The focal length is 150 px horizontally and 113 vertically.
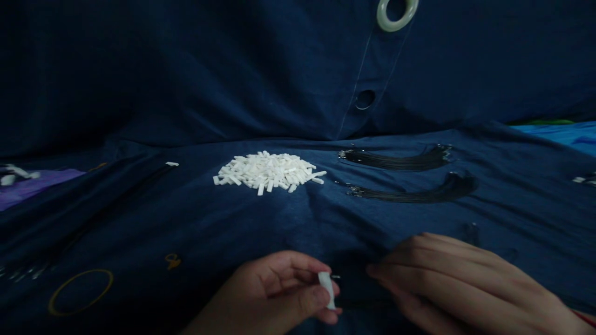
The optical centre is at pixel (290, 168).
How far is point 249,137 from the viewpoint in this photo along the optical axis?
0.417 m

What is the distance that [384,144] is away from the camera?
1.394ft

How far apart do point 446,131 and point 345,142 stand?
34.8 cm

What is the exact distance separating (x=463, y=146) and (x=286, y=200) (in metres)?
0.522

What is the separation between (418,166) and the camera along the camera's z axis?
1.155 ft

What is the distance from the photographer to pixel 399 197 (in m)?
0.264

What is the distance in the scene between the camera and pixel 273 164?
0.320 meters

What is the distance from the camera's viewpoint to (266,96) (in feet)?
1.073

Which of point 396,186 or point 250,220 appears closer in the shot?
point 250,220

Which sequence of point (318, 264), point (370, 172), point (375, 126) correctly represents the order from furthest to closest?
1. point (375, 126)
2. point (370, 172)
3. point (318, 264)

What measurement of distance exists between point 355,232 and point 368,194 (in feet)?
0.321

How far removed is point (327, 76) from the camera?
0.304 meters

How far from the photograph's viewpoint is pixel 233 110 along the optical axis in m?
0.354

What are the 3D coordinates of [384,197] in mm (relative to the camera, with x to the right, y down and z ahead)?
(168, 68, 264)

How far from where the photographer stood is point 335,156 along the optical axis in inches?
15.26

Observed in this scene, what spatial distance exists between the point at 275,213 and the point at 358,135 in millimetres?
398

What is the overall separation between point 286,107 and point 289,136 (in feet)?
0.325

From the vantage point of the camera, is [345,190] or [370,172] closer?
[345,190]

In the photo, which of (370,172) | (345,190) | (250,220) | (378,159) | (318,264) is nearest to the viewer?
(318,264)

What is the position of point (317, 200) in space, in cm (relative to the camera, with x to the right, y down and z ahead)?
(4.7, 7.4, 25.7)

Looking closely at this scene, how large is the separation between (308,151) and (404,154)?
0.829 feet

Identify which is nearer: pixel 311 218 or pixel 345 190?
pixel 311 218

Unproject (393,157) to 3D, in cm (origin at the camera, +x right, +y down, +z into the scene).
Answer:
(26.6, -3.8, 38.3)
